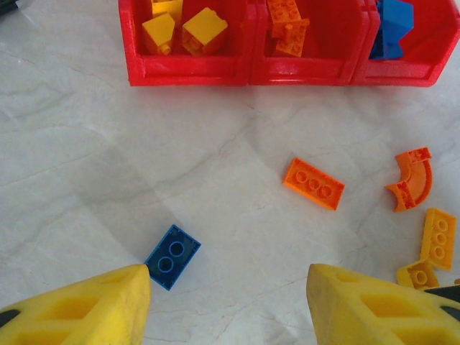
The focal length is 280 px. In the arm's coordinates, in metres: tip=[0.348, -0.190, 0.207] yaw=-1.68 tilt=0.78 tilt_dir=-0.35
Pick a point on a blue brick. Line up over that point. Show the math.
Blue brick: at (172, 256)
Spot straight below the gripper: (184, 267)
Gap right in the picture ≈ -0.010 m
Gap up in the picture ≈ 0.008 m
Picture right, in the arm's axes = (cos(yaw), sin(yaw)) = (cos(-1.68), sin(-1.68)) = (-0.109, -0.994)
Picture up, in the arm's axes = (-sin(yaw), cos(yaw)) = (0.994, -0.109)
Move = gap right × picture right + gap up × picture up = -0.010 × (-0.109, -0.994) + 0.008 × (0.994, -0.109) = (0.009, 0.009) m
New position = tip + move = (0.348, -0.190) + (0.009, 0.009) = (0.357, -0.181) m
Length of the move = √(0.009² + 0.009²) = 0.013 m
Lined up already (within 0.02 m)? 0.013 < 0.02, so yes
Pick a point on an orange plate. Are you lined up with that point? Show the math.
Orange plate: at (313, 183)
Spot straight below the gripper: (184, 267)
Gap right in the picture ≈ 0.137 m
Gap up in the picture ≈ 0.084 m
Picture right, in the arm's axes = (cos(yaw), sin(yaw)) = (cos(-1.68), sin(-1.68)) = (-0.109, -0.994)
Picture up, in the arm's axes = (-sin(yaw), cos(yaw)) = (0.994, -0.109)
Move = gap right × picture right + gap up × picture up = 0.137 × (-0.109, -0.994) + 0.084 × (0.994, -0.109) = (0.069, -0.145) m
New position = tip + move = (0.348, -0.190) + (0.069, -0.145) = (0.417, -0.335) m
Length of the move = √(0.069² + (-0.145)²) = 0.161 m
Lined up (within 0.02 m)? 0.161 ≥ 0.02, so no
